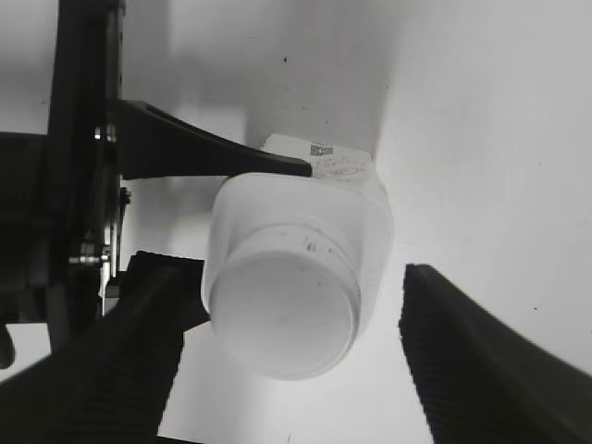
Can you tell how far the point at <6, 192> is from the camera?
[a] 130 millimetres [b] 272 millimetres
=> a
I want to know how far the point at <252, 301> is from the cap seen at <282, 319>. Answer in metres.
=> 0.009 metres
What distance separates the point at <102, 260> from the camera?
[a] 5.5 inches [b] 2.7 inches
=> a
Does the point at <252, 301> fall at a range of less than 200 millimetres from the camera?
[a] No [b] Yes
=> b
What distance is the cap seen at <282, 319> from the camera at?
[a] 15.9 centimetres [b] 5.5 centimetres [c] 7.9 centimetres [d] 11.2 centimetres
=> d
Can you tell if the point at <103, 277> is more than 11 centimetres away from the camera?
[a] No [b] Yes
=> b
